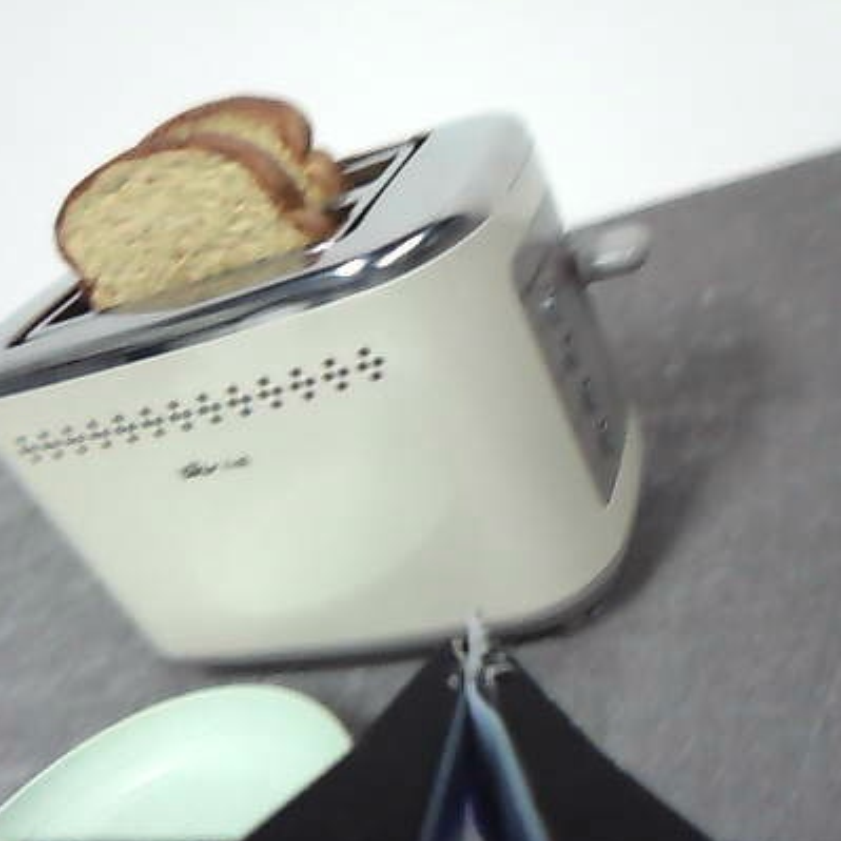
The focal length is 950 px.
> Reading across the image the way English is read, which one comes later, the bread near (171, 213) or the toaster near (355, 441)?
The toaster.
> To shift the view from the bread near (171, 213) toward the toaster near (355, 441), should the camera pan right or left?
Right.
